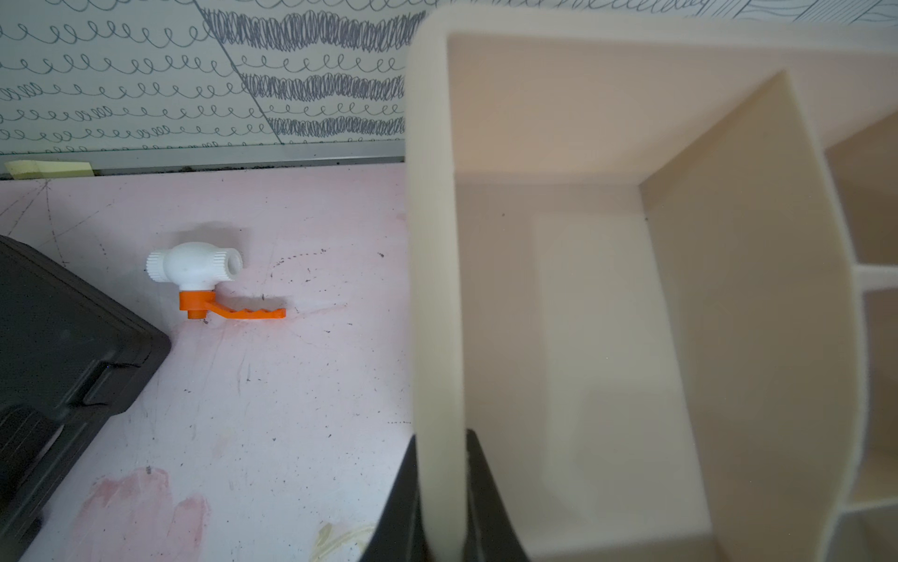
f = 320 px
Please find the distance between the orange lever @ (198,301) and the gripper's fingertips. Give it in inches. Number only.
=> 12.0
